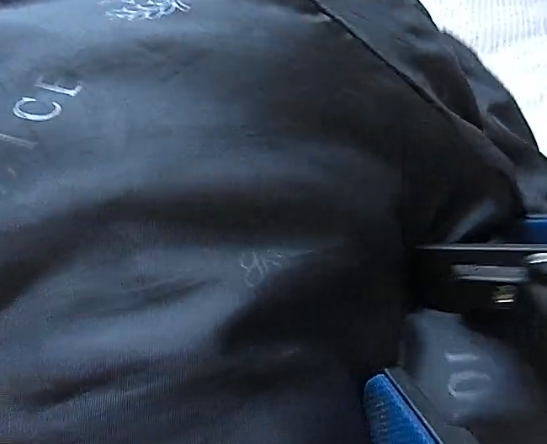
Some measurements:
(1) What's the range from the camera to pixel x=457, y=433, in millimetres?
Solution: Around 90 mm
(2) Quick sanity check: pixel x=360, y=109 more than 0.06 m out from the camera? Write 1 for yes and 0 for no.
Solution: 1
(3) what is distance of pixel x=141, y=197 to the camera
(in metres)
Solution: Around 0.112 m
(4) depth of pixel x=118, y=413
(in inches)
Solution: Around 3.7 in
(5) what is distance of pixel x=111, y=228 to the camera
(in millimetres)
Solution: Around 109 mm
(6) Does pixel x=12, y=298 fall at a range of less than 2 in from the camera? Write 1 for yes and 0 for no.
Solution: 0
